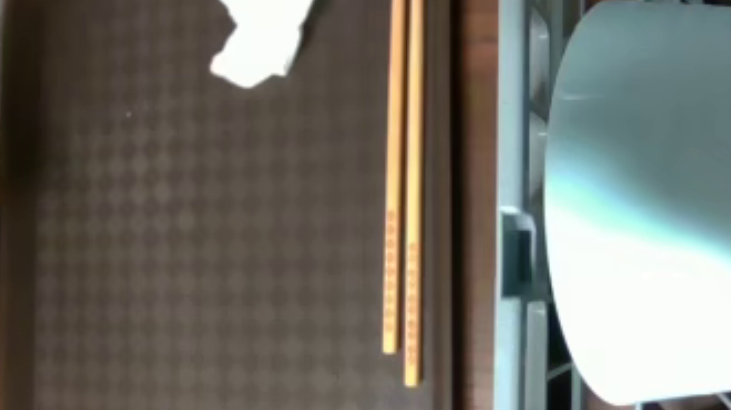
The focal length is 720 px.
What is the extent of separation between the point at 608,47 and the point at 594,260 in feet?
0.171

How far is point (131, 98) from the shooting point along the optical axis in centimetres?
46.1

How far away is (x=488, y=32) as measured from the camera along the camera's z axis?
0.362 m

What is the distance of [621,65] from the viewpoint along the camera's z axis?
16.5 cm

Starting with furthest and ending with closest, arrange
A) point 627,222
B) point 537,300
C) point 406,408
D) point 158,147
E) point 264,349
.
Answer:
point 158,147, point 264,349, point 406,408, point 537,300, point 627,222

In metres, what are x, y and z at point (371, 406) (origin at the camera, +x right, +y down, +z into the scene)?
(0.004, 0.105, 0.371)

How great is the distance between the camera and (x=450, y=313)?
0.352 m

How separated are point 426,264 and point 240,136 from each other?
13.6 centimetres

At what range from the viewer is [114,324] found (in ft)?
1.483

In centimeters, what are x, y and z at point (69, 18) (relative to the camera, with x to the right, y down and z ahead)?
(-18.5, -11.7, 49.0)

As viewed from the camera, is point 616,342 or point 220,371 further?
point 220,371

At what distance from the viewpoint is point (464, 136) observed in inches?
14.25

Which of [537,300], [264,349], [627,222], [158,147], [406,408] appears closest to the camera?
[627,222]

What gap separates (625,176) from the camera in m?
0.156

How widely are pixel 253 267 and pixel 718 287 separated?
296 mm

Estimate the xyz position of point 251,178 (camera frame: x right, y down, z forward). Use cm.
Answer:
(-6.2, -1.4, 41.7)

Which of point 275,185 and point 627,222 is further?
point 275,185

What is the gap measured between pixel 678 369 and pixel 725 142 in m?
0.056

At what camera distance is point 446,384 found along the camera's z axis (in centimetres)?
35.0

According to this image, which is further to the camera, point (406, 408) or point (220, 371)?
point (220, 371)

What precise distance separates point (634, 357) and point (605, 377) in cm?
1.0

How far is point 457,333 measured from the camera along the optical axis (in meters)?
0.354

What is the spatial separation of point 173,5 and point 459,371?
0.275 m
